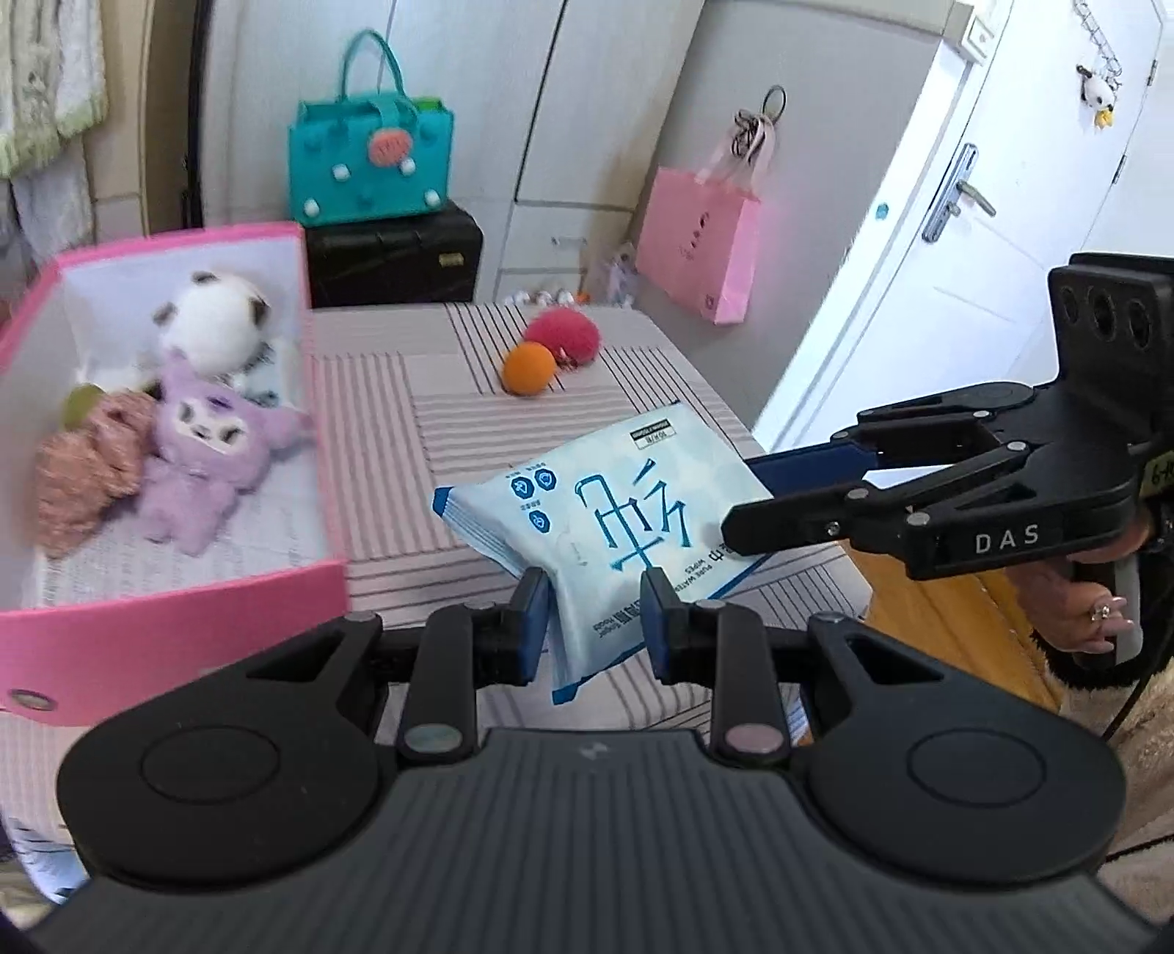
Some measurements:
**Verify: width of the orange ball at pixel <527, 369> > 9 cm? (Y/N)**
N

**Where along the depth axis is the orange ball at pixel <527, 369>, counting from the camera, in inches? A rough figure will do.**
16 in

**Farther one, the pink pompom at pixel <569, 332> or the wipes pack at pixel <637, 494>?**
the pink pompom

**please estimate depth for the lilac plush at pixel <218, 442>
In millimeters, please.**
256 mm

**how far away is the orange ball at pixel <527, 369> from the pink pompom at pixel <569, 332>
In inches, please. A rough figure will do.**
3 in

